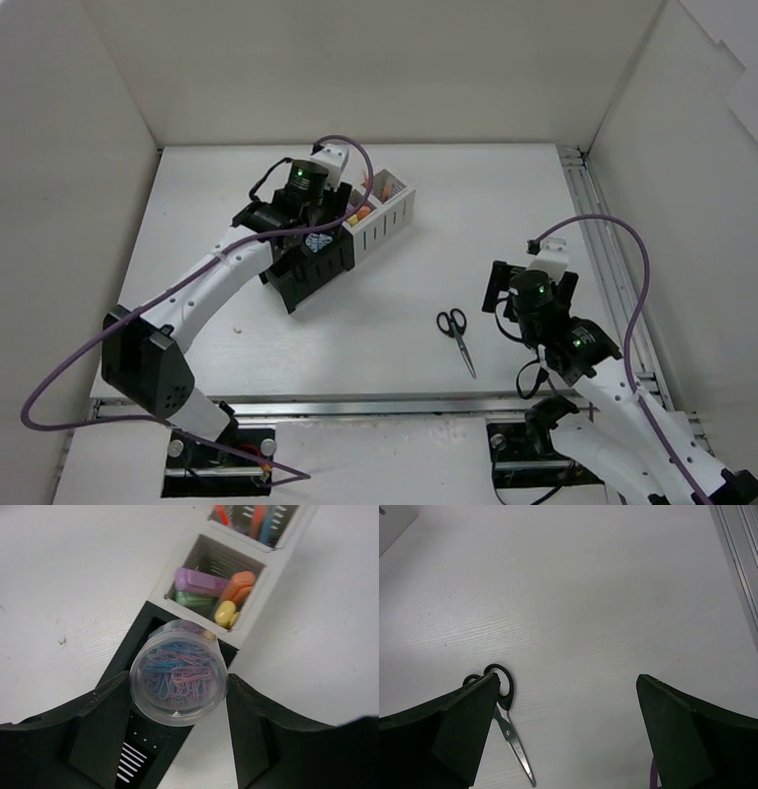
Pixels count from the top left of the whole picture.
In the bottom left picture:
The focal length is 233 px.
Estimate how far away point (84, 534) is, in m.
0.389
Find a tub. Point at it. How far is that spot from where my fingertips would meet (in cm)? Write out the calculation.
Where the fingertips would meet: pixel (178, 676), depth ≈ 14.9 cm
Tub: pixel (178, 673), depth ≈ 14.9 cm
Ahead = object depth - fingertip depth = 14.9 - 14.9 = 0.0 cm
Right of the fingertips ≈ 0.0 cm
Down from the fingertips ≈ -0.2 cm
Straight-line distance = √(ahead² + right² + down²) = √(0.0² + 0.0² + (-0.2)²) = 0.2 cm
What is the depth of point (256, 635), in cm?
34.7
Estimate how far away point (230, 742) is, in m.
0.342
